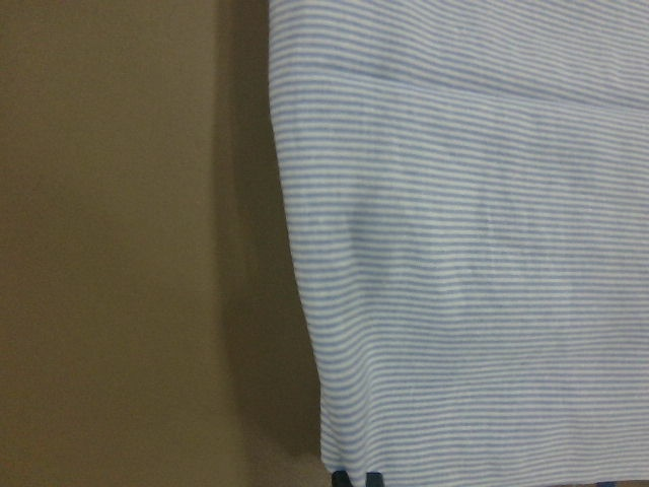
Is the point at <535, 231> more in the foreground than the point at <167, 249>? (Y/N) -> N.
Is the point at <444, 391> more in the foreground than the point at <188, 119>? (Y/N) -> N.
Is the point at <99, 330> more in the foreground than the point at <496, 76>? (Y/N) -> Y.
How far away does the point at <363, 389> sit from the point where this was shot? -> About 15.0 cm.
